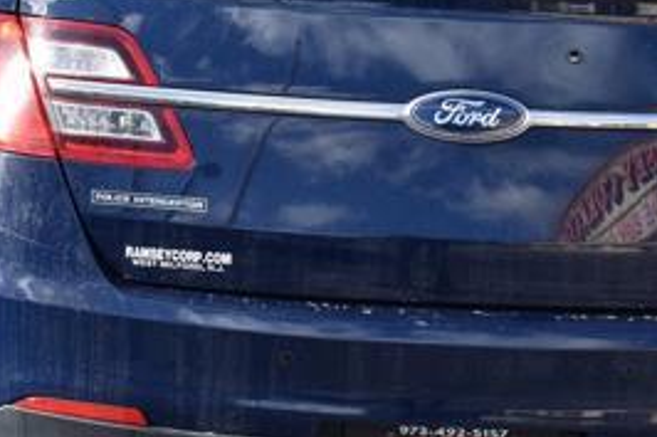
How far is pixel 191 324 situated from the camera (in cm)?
263

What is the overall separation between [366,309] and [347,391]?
0.14 metres

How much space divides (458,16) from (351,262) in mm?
441

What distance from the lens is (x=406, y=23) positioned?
260 cm

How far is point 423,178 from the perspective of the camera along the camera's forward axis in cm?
259

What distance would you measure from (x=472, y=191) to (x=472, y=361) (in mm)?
277

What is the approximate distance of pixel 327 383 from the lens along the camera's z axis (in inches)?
103

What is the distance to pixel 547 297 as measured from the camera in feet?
8.58

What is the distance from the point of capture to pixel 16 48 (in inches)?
108

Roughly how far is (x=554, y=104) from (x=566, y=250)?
0.24 m

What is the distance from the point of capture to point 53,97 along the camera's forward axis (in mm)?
2707

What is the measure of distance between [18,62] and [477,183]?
0.81 meters

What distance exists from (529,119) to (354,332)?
1.47 ft

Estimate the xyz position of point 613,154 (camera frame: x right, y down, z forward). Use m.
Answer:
(0.47, -0.10, 2.58)

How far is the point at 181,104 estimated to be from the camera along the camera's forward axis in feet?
8.60

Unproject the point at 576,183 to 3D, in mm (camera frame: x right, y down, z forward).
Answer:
(406, -56, 2582)

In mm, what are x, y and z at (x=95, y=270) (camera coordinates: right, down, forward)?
(-386, 85, 2689)

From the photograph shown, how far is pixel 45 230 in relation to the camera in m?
2.71
